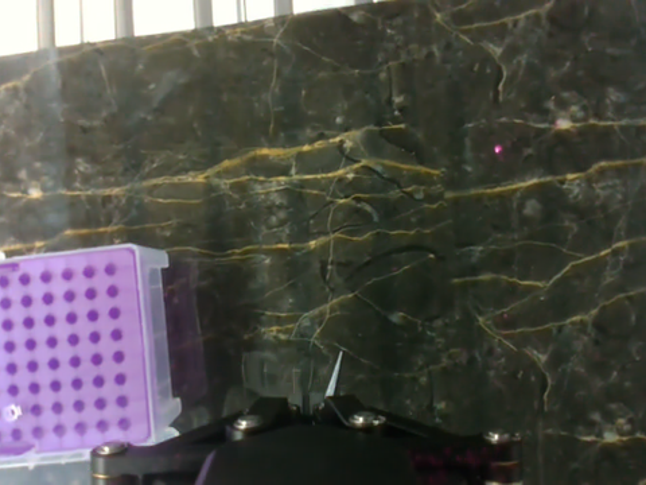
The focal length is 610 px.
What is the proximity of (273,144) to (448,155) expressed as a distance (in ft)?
0.278

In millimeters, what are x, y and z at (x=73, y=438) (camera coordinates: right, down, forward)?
(-102, 80, 248)

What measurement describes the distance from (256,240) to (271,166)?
0.037 m

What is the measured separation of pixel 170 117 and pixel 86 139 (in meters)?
0.043

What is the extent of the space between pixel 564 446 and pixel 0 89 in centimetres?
32.2

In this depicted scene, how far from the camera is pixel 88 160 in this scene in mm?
299

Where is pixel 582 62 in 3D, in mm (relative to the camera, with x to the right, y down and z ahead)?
(124, -86, 292)

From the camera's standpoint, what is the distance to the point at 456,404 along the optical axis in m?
0.288

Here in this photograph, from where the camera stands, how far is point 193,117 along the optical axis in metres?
0.298

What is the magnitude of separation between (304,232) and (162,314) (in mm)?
77

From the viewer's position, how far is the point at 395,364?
29.0 cm

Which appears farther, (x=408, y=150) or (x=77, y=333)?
(x=408, y=150)

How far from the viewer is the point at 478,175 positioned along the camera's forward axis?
11.49 inches

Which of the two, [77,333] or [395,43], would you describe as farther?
[395,43]

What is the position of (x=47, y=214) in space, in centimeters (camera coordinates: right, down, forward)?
(-13.5, -1.4, 29.8)

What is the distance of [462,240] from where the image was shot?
0.291 meters

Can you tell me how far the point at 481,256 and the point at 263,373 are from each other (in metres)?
0.118

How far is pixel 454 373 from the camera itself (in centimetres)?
28.9

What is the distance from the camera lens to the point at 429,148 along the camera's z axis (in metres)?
0.293

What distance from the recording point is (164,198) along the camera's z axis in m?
0.297
